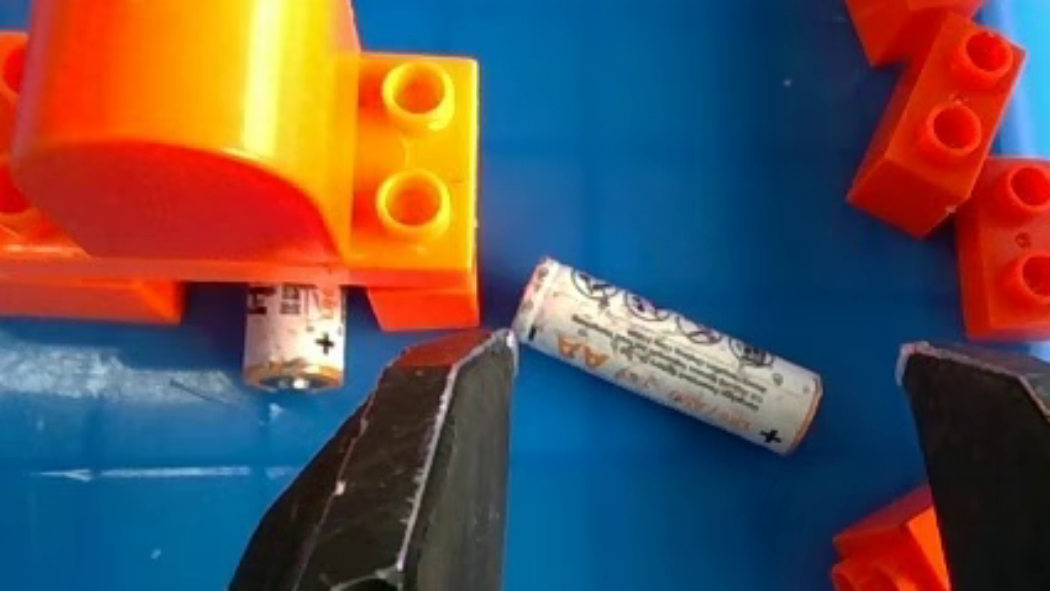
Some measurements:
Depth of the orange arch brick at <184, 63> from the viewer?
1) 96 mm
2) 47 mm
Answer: 1
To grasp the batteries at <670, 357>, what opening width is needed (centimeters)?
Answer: 1.4 cm
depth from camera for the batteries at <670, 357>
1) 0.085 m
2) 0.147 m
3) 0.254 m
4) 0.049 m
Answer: 2
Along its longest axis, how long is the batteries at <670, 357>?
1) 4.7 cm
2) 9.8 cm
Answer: 1
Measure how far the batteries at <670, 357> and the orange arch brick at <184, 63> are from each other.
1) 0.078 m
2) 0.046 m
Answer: 1
